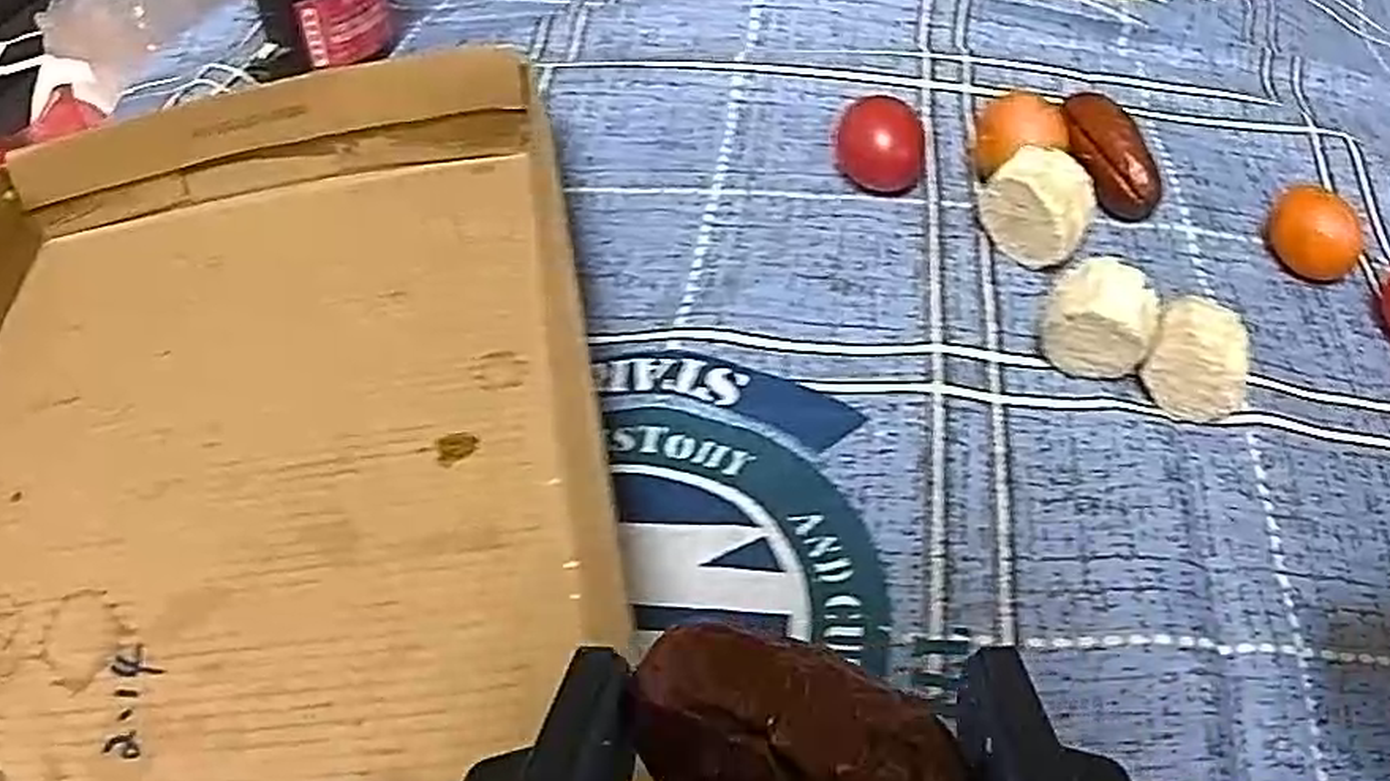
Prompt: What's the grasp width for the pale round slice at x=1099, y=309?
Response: Around 2.9 centimeters.

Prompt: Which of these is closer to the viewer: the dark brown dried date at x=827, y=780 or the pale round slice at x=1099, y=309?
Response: The dark brown dried date.

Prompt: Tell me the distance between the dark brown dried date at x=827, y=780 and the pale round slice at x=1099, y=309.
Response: Around 16.8 centimeters.

